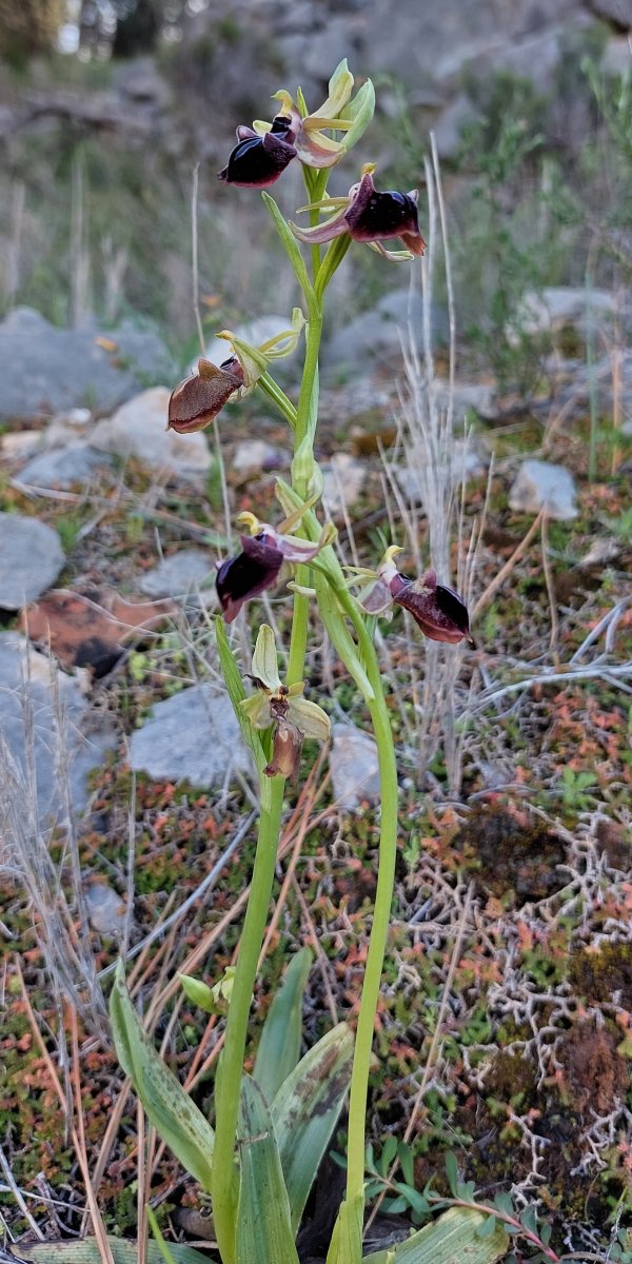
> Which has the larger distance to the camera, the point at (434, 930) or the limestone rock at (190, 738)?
limestone rock at (190, 738)
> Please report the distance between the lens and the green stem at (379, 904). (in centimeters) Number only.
35.8
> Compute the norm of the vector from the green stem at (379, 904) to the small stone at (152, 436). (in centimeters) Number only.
48.4
